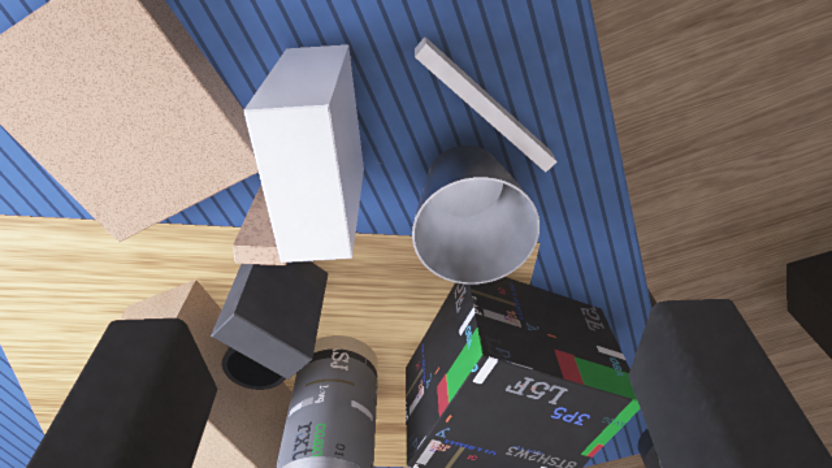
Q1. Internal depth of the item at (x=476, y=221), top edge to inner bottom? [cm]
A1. 6.0

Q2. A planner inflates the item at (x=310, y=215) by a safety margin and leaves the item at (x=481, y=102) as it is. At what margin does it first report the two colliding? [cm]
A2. 3.8

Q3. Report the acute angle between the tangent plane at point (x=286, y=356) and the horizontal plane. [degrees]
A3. 0

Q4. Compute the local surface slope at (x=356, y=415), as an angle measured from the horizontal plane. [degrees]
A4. 90

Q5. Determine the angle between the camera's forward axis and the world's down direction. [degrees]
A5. 33

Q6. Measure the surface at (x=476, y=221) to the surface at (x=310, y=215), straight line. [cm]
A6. 14.2

